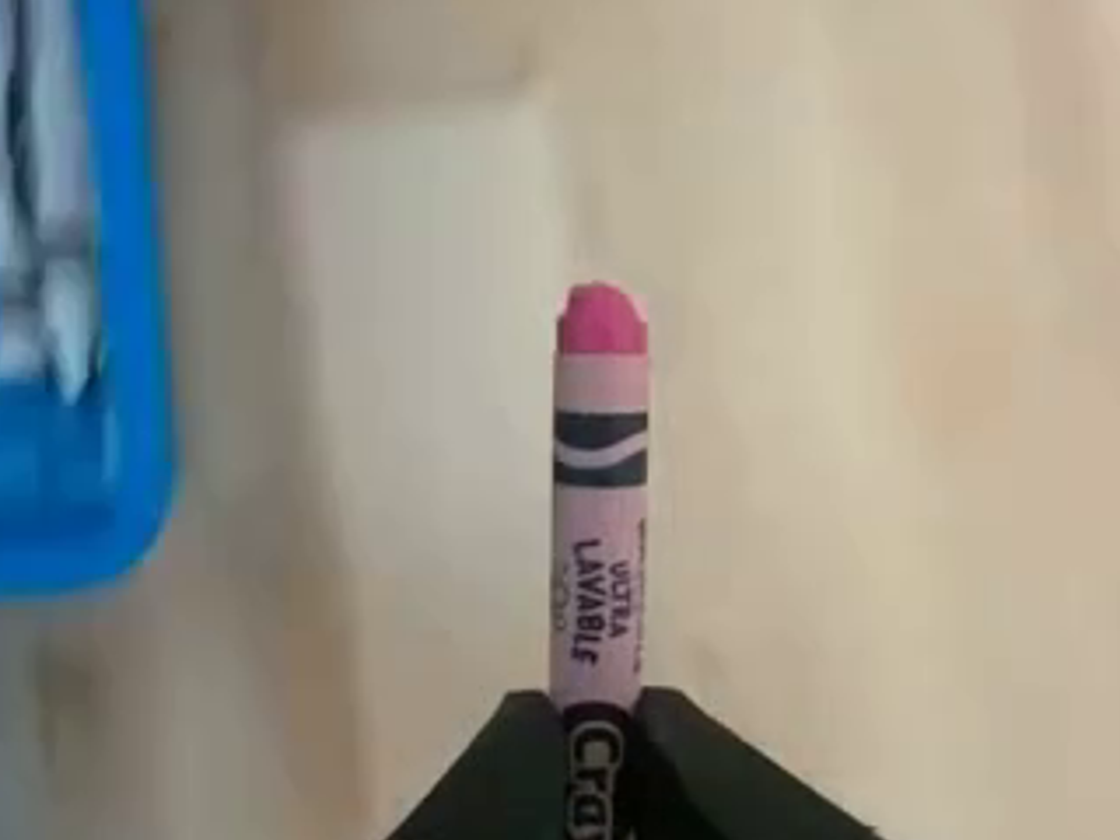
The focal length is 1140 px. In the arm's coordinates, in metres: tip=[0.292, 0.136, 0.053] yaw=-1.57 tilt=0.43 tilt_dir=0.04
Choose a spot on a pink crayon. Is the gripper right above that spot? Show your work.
Pink crayon: at (593, 568)
Going straight down, the gripper lands at: (577, 690)
Error right in the picture ≈ -0.003 m
Error up in the picture ≈ 0.015 m
Picture right, in the arm's axes = (cos(yaw), sin(yaw)) = (cos(-1.57), sin(-1.57)) = (0.001, -1.000)
Picture up, in the arm's axes = (-sin(yaw), cos(yaw)) = (1.000, 0.001)
Move = error right × picture right + error up × picture up = -0.003 × (0.001, -1.000) + 0.015 × (1.000, 0.001) = (0.015, 0.003) m
New position = tip + move = (0.292, 0.136) + (0.015, 0.003) = (0.307, 0.139) m
Length of the move = √(0.015² + 0.003²) = 0.015 m
Lined up (within 0.02 m)? 0.015 < 0.02, so yes
